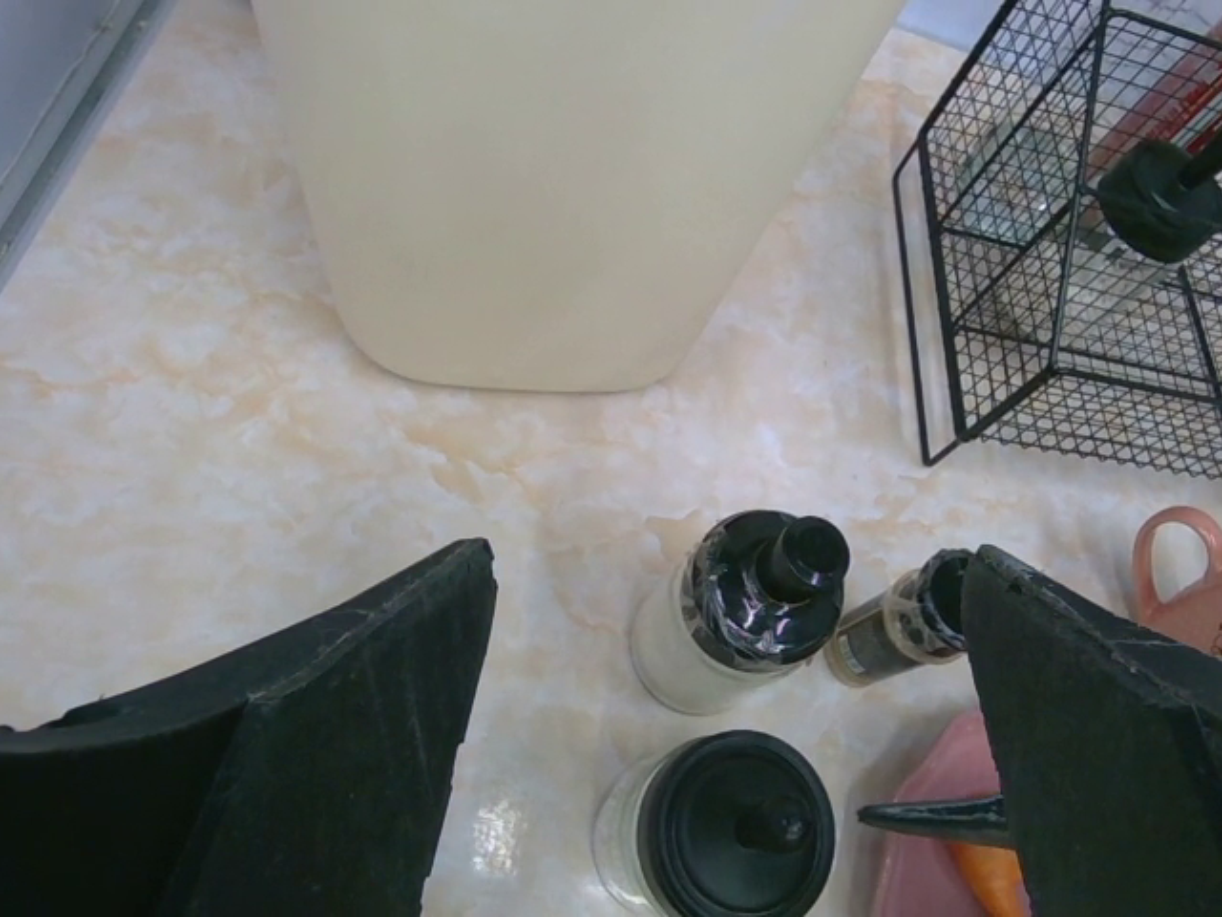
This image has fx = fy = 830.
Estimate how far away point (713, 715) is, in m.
0.381
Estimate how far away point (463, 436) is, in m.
0.402
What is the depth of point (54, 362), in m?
0.360
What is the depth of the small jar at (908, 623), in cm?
33.0
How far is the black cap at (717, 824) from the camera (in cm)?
27.2
